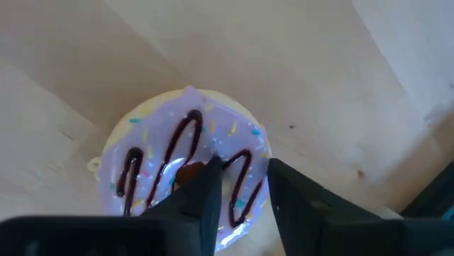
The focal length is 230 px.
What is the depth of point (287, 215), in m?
0.085
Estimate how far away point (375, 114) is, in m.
0.147
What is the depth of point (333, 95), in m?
0.136
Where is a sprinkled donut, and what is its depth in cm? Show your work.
Pixel: (191, 124)
Endpoints: (110, 135), (267, 188)
Size in the image = √((267 - 110)² + (188 - 135)²) = 166 px
True size ≈ 6.6 cm
Depth = focal length · true size / size in the image = 230 · 6.6 / 166 = 9.1 cm
